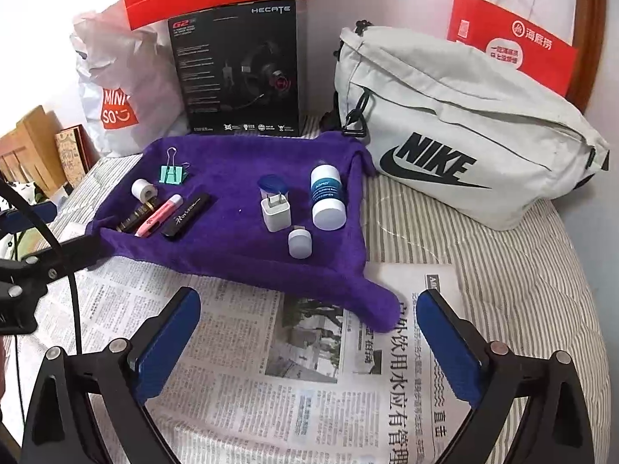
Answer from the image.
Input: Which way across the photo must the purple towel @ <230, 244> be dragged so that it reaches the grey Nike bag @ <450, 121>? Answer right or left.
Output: Right
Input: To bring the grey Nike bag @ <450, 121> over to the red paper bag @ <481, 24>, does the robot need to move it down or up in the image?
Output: Up
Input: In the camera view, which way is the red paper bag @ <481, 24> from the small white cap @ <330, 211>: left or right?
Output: Right
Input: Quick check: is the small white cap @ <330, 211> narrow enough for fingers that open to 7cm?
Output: Yes
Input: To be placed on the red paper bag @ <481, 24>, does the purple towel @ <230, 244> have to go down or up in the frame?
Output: Up
